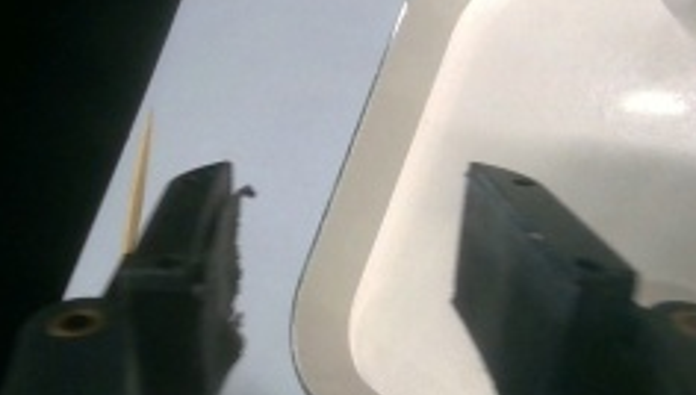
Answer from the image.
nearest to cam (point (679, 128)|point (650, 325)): point (650, 325)
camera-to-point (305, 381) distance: 18.6cm
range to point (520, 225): 8.6cm
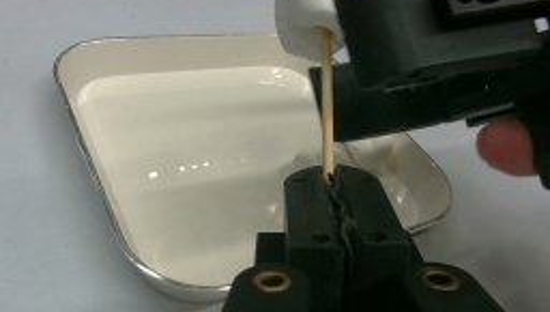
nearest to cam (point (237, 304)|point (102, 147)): point (237, 304)
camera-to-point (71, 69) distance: 21.9cm
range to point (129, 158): 20.2cm
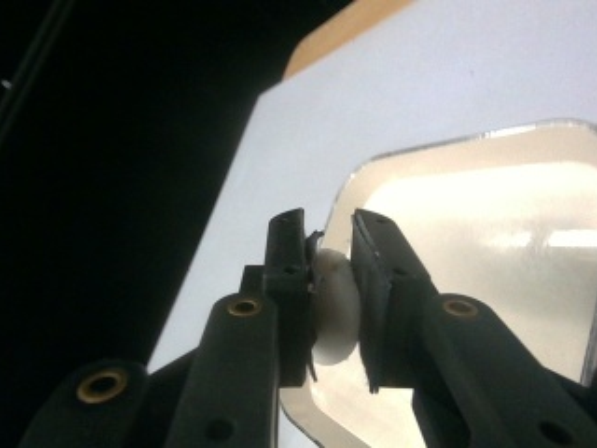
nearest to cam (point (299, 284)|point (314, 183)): point (299, 284)
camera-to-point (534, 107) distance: 18.4cm
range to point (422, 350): 7.5cm
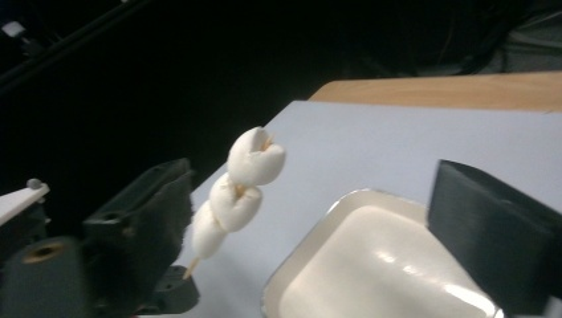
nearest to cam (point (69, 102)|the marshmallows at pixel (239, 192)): the marshmallows at pixel (239, 192)
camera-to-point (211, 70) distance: 111.0cm
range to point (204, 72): 109.8cm
